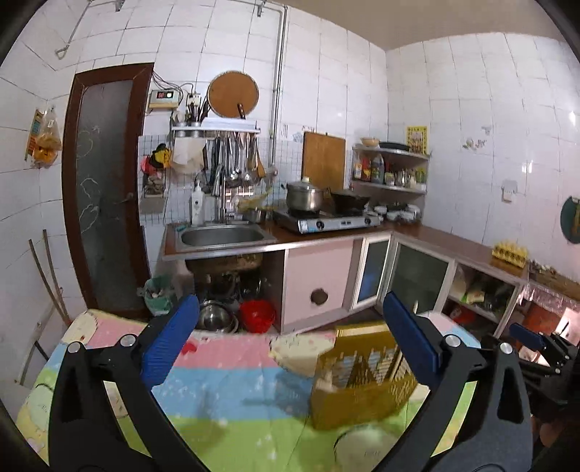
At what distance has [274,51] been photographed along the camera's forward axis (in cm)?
133.5

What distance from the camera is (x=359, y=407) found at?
0.234 meters

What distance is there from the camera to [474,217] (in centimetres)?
139.5

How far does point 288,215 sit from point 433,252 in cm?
99.8

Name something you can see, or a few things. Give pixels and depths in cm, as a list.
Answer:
- pastel cartoon cloth (232, 385): 32.7 cm
- yellow plastic utensil holder (363, 378): 29.3 cm
- sink (221, 236): 120.5 cm

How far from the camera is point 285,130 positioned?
157.5cm

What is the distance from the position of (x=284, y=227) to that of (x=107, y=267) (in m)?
1.333

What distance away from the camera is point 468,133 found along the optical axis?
131.6 centimetres

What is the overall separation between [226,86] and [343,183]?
4.168 ft

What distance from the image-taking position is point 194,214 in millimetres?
1368

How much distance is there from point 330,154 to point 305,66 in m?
0.802

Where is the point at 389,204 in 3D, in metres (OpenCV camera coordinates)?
(1.030, -0.276, 2.157)

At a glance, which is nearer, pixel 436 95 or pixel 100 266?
pixel 100 266

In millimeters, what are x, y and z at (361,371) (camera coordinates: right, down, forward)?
(116, 227, 298)

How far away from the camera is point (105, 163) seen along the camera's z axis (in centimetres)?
104.7

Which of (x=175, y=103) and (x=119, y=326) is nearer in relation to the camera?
(x=119, y=326)

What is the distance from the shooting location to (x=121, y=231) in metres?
1.216

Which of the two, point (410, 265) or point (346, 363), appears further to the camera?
point (410, 265)
